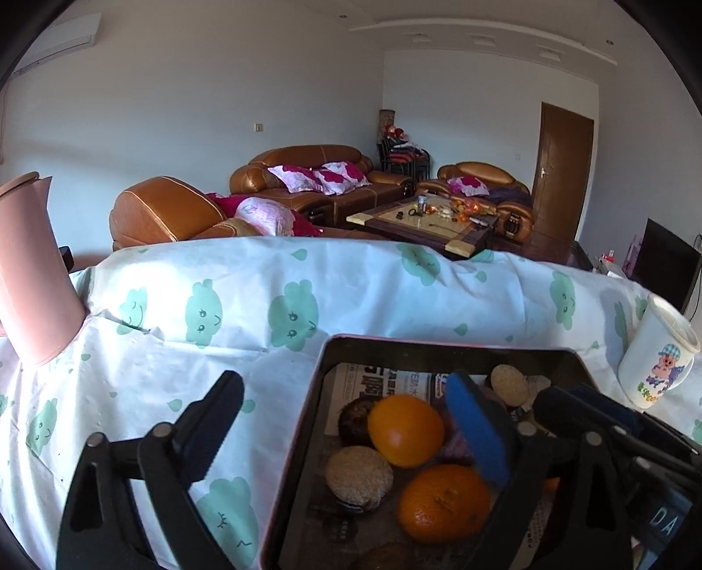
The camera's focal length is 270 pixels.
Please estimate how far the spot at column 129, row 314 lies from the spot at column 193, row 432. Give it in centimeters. ~24.7 centimeters.
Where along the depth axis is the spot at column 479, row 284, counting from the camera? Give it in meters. ~0.228 meters.
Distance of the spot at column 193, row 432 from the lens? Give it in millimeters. ~64 millimeters.
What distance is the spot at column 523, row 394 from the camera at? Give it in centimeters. ~14.4 centimeters.
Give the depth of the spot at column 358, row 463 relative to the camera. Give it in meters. ~0.111 meters.
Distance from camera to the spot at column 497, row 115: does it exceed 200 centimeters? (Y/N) Y.
